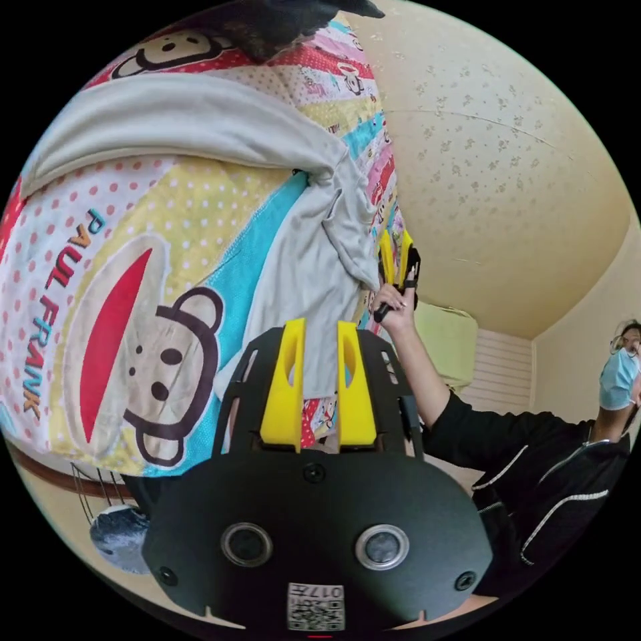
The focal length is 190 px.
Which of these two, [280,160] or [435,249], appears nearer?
[280,160]

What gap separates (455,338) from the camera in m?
2.140

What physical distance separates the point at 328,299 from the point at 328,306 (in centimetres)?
2.4

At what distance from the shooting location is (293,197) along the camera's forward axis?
0.979ft

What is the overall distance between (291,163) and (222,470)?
0.366 m

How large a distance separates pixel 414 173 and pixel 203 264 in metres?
1.572

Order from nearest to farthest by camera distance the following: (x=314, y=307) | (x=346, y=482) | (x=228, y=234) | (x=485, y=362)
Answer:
1. (x=346, y=482)
2. (x=228, y=234)
3. (x=314, y=307)
4. (x=485, y=362)

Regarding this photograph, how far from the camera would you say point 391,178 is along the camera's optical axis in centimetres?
100.3

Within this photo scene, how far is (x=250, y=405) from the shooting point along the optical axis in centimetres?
7.1

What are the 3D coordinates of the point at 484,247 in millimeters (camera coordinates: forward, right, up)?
(1271, 1509, 738)

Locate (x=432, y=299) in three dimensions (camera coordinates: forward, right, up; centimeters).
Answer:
(232.8, 151.2, 37.5)

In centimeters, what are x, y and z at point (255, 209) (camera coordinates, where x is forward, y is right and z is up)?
(23.2, -9.8, 17.0)

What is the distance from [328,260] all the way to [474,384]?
3.009 m

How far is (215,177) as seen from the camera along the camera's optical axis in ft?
0.523

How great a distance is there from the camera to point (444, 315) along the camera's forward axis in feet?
7.454

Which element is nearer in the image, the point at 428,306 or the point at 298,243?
the point at 298,243

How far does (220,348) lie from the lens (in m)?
0.223

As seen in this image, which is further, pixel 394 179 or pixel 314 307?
pixel 394 179

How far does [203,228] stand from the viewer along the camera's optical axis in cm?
17.2

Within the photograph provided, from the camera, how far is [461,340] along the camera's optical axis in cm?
211.6

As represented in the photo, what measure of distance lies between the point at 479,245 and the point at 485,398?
2.225 m

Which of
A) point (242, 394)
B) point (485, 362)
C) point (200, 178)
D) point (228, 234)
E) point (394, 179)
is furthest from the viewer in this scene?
point (485, 362)

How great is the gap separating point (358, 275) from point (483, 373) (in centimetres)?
294.1
